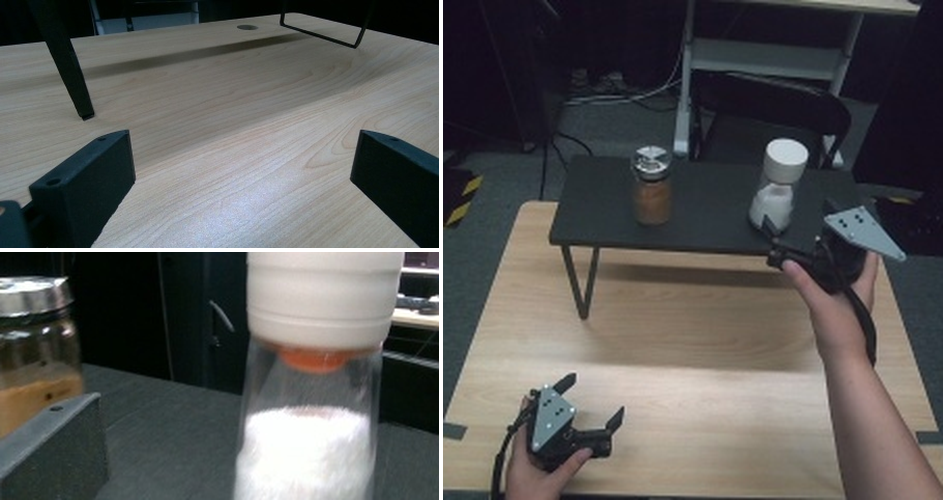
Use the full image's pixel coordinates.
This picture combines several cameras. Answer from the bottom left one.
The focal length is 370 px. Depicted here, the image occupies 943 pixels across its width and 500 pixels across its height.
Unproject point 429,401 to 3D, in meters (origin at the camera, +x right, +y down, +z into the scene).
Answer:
(0.391, 0.048, 0.655)

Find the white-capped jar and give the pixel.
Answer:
(309, 405)

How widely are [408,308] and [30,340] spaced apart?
1504mm

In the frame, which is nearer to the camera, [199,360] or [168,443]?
[168,443]

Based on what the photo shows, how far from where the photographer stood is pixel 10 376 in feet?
0.776

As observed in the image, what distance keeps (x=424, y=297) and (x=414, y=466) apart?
1681 millimetres

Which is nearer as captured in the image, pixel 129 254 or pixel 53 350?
pixel 53 350

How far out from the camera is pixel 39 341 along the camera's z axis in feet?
0.782

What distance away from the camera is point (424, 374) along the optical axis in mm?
652

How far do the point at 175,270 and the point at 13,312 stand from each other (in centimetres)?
146.7

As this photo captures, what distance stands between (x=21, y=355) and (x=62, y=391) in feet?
0.109

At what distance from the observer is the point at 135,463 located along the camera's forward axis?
10.23 inches

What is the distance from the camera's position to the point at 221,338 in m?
1.823

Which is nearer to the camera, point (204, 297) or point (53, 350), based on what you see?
point (53, 350)

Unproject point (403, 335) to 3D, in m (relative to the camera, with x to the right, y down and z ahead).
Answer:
(0.870, -0.193, 1.676)

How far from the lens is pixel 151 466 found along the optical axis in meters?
0.257

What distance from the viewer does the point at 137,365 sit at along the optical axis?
1556 mm

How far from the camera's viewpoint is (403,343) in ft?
5.543
